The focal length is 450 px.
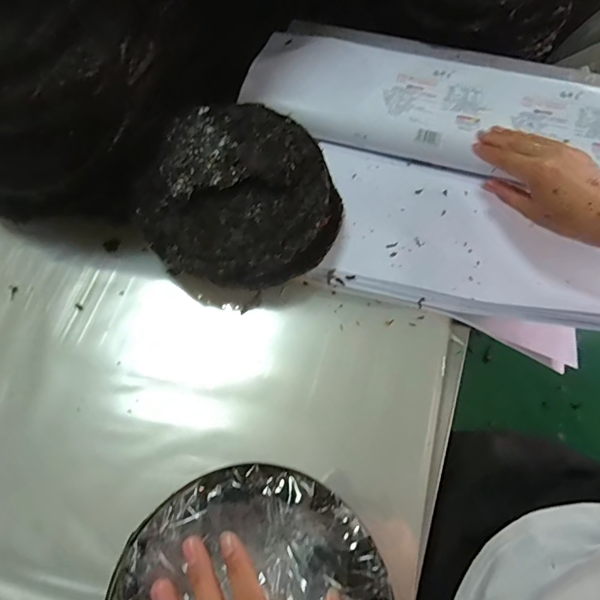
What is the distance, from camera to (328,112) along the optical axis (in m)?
0.570

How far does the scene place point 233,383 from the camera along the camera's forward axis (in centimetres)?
45.5

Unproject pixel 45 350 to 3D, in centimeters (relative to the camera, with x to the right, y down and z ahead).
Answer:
(-27.0, 5.4, 47.5)

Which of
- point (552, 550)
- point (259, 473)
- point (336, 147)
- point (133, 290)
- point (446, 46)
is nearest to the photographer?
point (259, 473)

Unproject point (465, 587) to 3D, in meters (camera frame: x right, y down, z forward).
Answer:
(0.157, 0.271, 0.422)

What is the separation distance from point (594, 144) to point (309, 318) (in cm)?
39.9

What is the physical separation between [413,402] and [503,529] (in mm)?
142

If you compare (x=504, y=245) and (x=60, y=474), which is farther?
(x=504, y=245)

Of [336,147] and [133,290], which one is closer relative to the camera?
[133,290]

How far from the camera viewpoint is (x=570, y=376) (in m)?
1.103

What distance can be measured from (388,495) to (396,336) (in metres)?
0.156

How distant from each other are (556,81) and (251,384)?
1.790 ft

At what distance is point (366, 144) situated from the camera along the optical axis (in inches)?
21.88

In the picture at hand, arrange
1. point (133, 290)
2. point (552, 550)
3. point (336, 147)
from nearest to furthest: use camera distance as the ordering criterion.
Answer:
point (552, 550) → point (133, 290) → point (336, 147)

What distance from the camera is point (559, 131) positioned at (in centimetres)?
54.0

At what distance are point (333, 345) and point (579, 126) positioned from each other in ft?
1.335

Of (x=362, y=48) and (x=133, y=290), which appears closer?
(x=133, y=290)

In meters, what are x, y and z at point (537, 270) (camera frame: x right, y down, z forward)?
(0.266, -0.034, 0.502)

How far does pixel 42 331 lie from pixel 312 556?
1.201 feet

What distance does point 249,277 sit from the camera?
17.75 inches

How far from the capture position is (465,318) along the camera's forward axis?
1.569 ft

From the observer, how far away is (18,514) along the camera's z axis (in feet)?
1.334

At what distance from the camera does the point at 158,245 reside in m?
0.447
